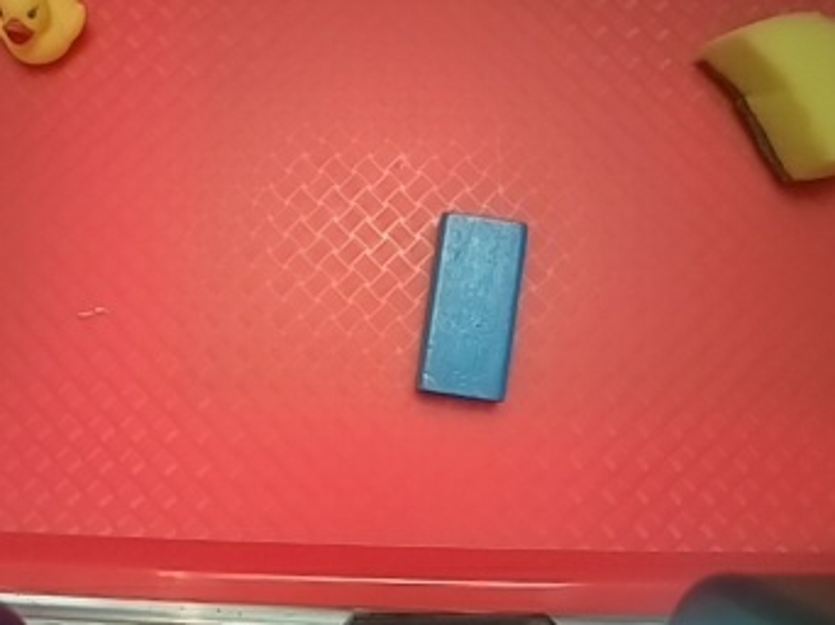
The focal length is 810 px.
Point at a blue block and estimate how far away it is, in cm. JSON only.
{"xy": [469, 306], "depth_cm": 26.9}
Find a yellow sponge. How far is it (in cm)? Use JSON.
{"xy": [799, 91], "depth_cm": 25.5}
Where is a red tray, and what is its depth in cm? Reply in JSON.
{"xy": [396, 557], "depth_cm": 27.2}
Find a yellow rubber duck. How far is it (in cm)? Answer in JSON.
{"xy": [35, 18], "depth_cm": 27.8}
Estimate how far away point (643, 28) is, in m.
0.289
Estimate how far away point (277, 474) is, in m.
0.281
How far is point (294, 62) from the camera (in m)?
0.294
